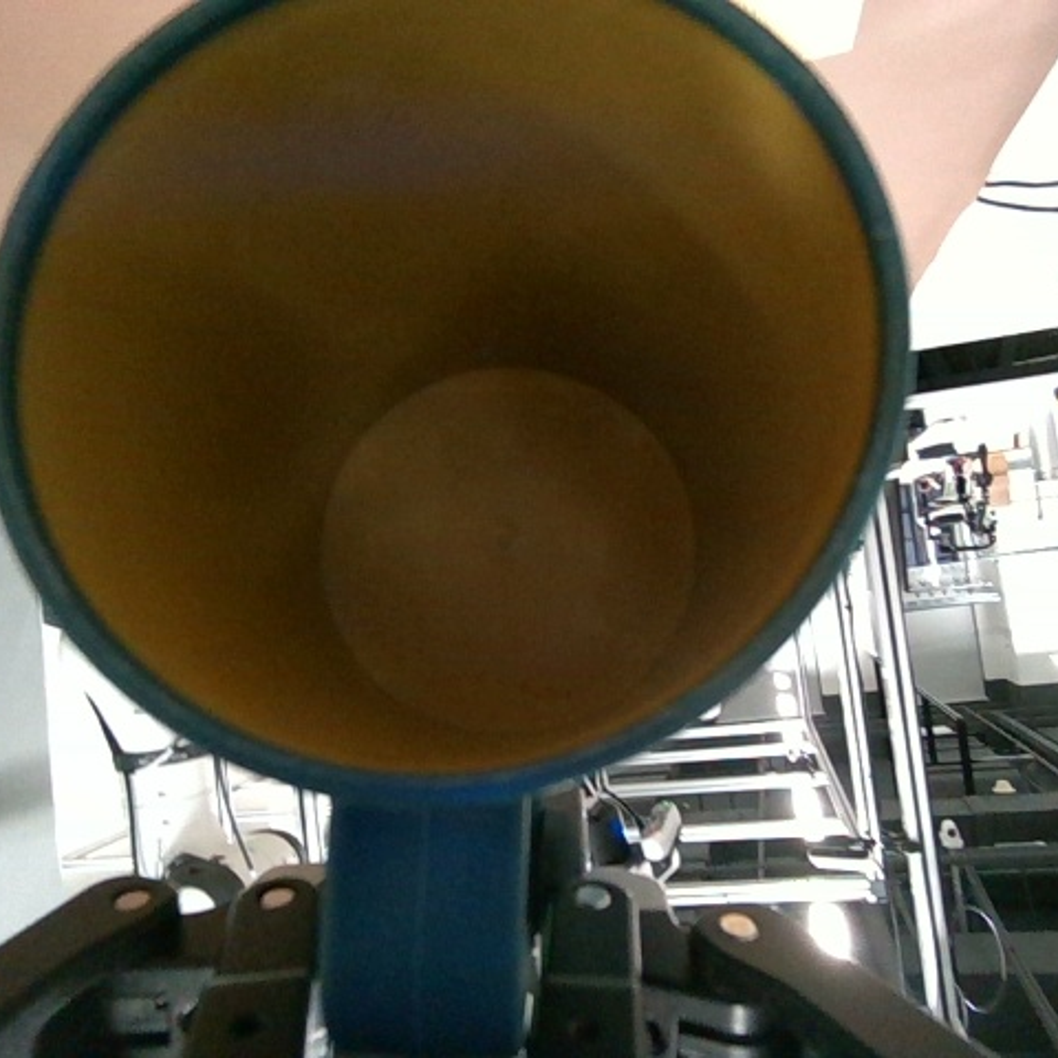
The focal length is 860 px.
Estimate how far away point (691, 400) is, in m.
0.134
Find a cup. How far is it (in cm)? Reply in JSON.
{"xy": [450, 373], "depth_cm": 15.5}
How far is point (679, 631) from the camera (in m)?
0.137
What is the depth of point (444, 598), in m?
0.155
